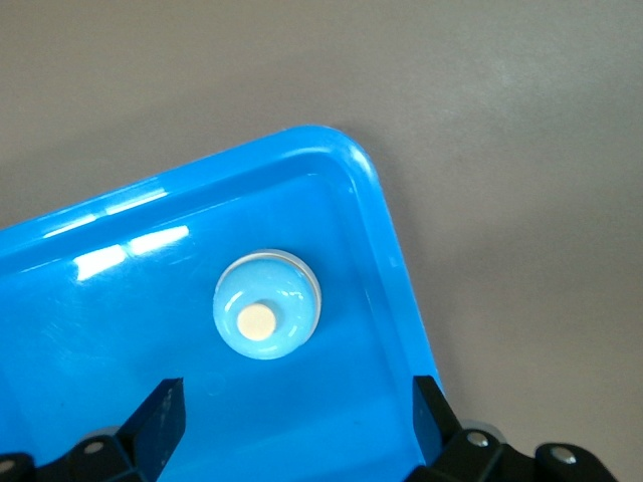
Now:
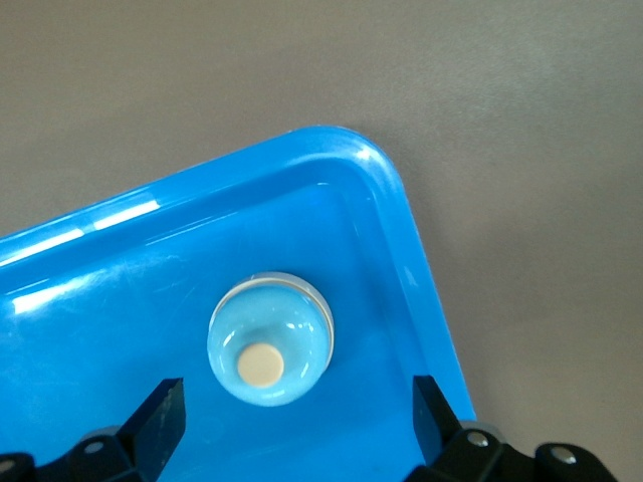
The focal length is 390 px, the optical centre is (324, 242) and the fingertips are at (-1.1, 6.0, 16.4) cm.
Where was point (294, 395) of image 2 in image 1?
[285, 350]
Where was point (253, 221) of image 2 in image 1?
[254, 205]
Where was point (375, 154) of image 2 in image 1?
[354, 150]
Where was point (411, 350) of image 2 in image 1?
[386, 321]
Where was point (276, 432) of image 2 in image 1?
[271, 387]
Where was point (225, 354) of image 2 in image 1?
[228, 314]
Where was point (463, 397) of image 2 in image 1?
[429, 363]
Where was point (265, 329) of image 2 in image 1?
[261, 295]
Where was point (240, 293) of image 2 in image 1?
[241, 265]
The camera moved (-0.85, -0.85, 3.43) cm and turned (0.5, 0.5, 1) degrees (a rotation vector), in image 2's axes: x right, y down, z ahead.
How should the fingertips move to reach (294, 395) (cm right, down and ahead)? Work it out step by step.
Match in image 1: (285, 350)
Lens distortion: small
With the camera's turn undone = (285, 350) rotated by (-0.5, -0.5, -1) degrees = (283, 354)
Disparity in y = 354 - 395 = -41 px
Pixels from centre = 354 - 242 = 112 px
Depth = (focal length * move down - pixels from centre * move ahead) / disparity = (390 * (-0.85) - 112 * 3.43) / (-41) = (-331.5 - 384.16) / (-41) = -715.66 / (-41) = 17.5 cm
Right of the camera = (x - centre x) * depth / focal length = (294 - 324) * 17.5 / 390 = -1.3 cm
Down from the camera = (y - centre y) * depth / focal length = (395 - 242) * 17.5 / 390 = 6.9 cm
Offset = (right, down, depth) - fingertips = (-1.3, 6.9, 17.5) - (-1.1, 6.0, 16.4) = (-0.2, 0.9, 1.1) cm
Is that point where the fingertips would close? maybe
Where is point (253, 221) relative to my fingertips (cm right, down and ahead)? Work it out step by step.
Match in image 1: (254, 205)
Lens distortion: small, but there's too little parallax to triangulate reliably
Depth by eye ≈ 19.9 cm
Right of the camera = (x - centre x) * depth / focal length = (253 - 324) * 19.9 / 390 = -3.6 cm
Down from the camera = (y - centre y) * depth / focal length = (221 - 242) * 19.9 / 390 = -1.1 cm
Offset = (right, down, depth) - fingertips = (-3.6, -1.1, 19.9) - (-1.1, 6.0, 16.4) = (-2.5, -7.1, 3.5) cm
Is that point where the fingertips would close? no
